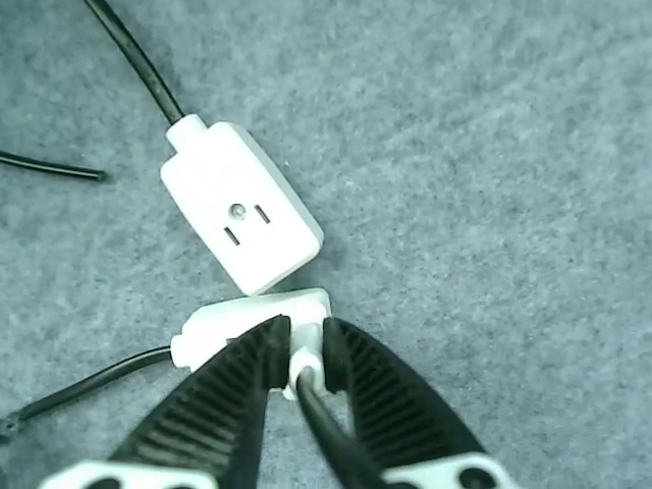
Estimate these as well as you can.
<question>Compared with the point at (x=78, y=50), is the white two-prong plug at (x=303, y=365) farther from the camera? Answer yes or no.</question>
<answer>No.</answer>
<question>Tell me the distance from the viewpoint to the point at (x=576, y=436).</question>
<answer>Roughly 17.7 cm from the viewpoint.</answer>
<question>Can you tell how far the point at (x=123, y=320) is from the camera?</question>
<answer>Its depth is about 16.8 cm.</answer>
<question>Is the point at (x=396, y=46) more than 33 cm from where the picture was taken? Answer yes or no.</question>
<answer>No.</answer>
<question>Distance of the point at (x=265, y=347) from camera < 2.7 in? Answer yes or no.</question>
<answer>No.</answer>
